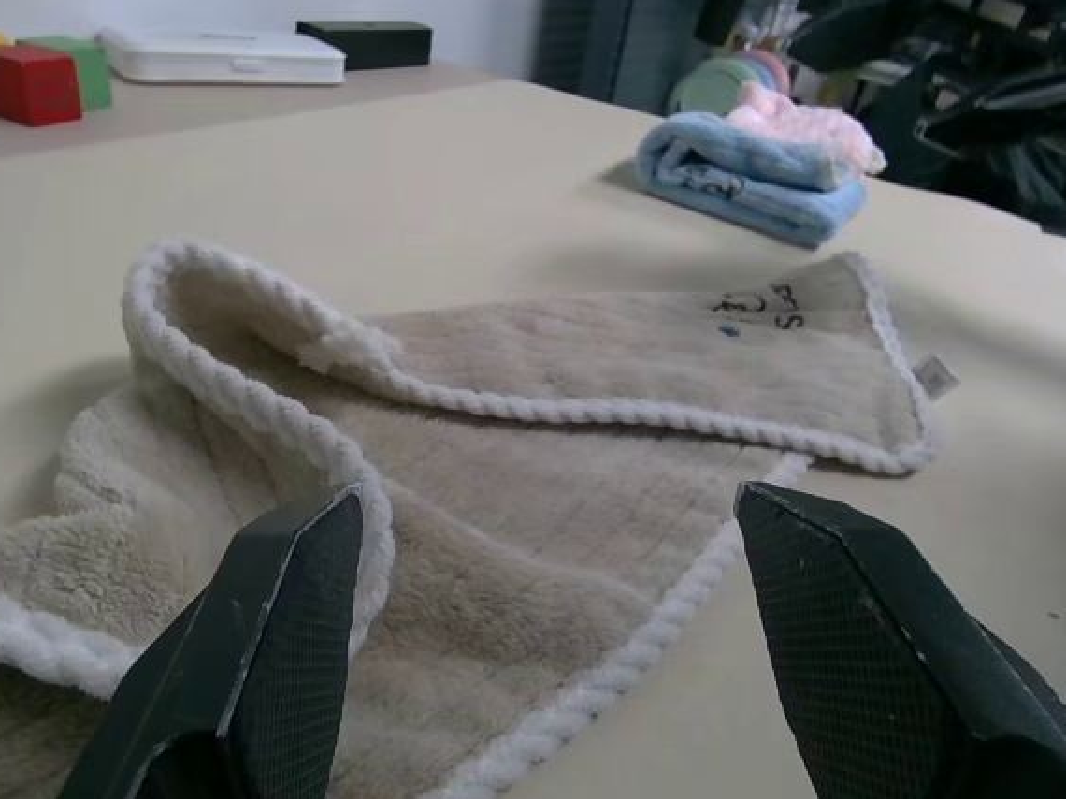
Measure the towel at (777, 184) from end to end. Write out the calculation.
Physical size: about 16.1 cm
Edges: (643, 139), (857, 212)
Size in pixels = sqrt((857 - 643)^2 + (212 - 139)^2) = 226 px
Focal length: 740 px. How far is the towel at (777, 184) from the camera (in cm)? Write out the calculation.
Depth = focal length * physical size / size in pixels = 740 * 16.1 / 226 = 52.7 cm
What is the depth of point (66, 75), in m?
0.467
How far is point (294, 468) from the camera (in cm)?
18.0
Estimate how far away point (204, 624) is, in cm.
6.6
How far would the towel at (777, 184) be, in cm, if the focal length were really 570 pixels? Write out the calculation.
Depth = focal length * physical size / size in pixels = 570 * 16.1 / 226 = 40.6 cm
